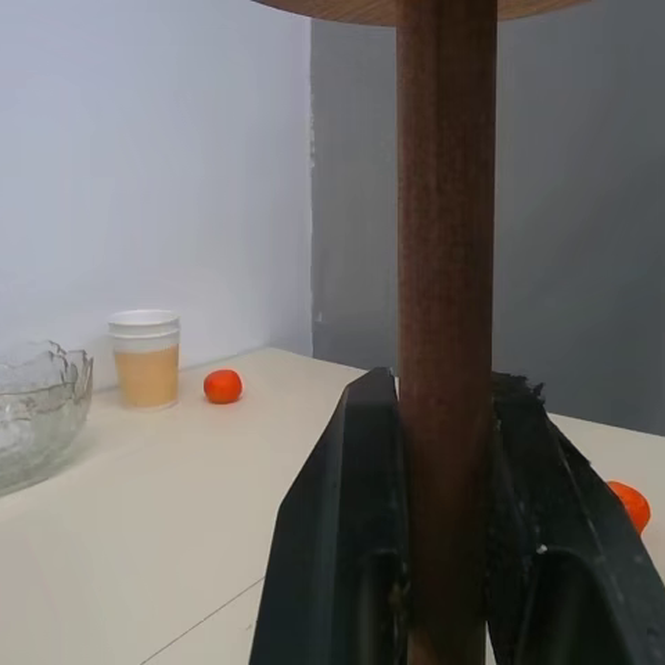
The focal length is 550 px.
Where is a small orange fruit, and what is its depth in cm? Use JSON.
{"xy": [222, 387], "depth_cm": 63.3}
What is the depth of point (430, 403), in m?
0.068
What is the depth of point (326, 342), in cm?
100.6
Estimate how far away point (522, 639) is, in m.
0.060
